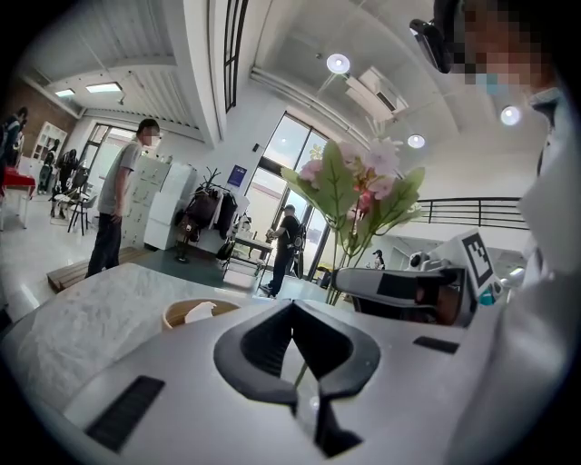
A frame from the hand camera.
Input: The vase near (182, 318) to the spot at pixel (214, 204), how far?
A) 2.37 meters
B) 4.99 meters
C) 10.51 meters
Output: A) 2.37 meters
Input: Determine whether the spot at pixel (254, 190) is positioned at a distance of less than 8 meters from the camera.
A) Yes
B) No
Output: A) Yes
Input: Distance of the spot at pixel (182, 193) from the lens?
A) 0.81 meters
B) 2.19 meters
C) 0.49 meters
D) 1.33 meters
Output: B) 2.19 meters
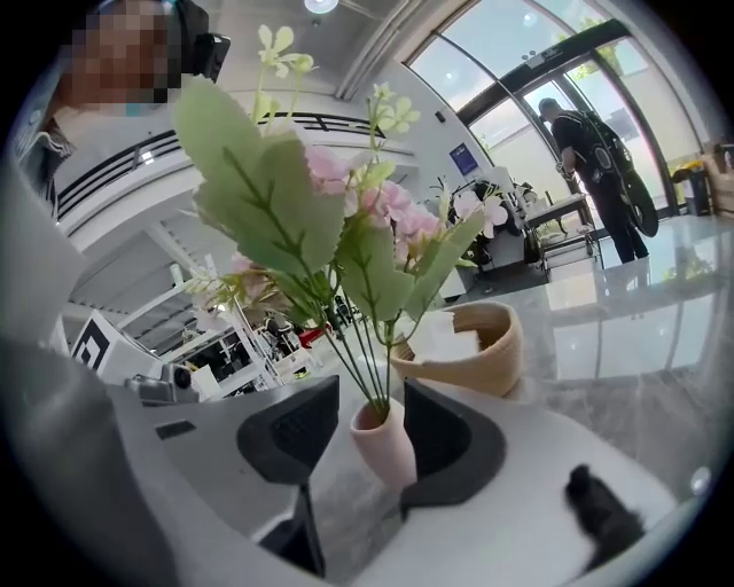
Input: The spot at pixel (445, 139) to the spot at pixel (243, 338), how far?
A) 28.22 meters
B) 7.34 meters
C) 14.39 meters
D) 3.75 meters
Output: D) 3.75 meters
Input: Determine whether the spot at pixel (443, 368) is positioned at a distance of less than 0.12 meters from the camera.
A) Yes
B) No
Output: B) No
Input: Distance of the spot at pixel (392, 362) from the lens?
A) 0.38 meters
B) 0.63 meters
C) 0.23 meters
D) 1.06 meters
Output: C) 0.23 meters
